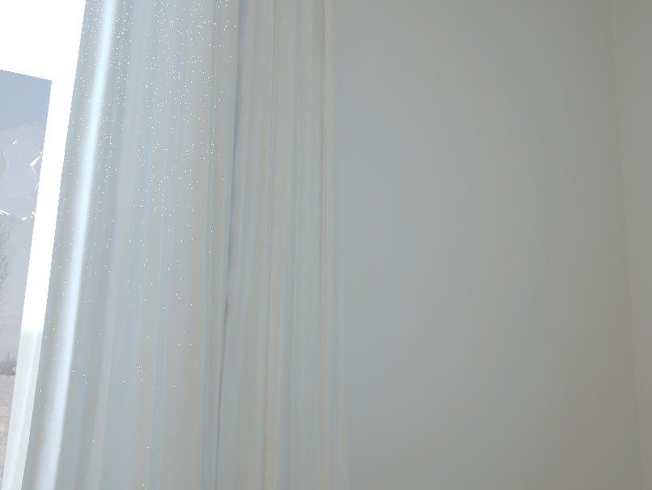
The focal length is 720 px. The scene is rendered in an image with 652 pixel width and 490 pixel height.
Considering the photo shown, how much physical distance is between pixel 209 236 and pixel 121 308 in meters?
0.27

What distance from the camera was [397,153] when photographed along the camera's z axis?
2205 mm

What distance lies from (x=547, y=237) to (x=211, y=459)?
146cm

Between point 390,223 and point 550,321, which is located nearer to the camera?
point 390,223

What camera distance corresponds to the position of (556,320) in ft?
8.26

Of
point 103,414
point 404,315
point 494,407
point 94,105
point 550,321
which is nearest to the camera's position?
point 103,414

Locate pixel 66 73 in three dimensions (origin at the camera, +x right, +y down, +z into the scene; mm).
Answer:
(-648, -428, 1767)

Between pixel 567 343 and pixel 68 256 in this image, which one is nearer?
pixel 68 256

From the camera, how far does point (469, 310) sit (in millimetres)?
2298

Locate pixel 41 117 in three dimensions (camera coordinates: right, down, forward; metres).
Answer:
(-0.69, -0.31, 1.73)

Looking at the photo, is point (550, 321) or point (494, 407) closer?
point (494, 407)

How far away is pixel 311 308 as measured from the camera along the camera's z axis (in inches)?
74.7

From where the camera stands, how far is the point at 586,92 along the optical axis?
2768mm

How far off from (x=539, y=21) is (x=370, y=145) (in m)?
1.02

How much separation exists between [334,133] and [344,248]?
0.33 meters

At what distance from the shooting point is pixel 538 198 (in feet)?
8.33

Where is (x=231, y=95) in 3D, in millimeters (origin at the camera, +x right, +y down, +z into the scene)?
(-239, -380, 1796)

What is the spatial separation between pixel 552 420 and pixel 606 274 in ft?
2.01

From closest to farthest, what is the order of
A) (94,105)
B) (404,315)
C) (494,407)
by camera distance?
(94,105), (404,315), (494,407)

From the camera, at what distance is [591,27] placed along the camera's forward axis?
2840mm

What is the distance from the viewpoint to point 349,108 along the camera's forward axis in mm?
2122

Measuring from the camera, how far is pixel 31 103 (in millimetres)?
1716

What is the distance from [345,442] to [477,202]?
92 centimetres
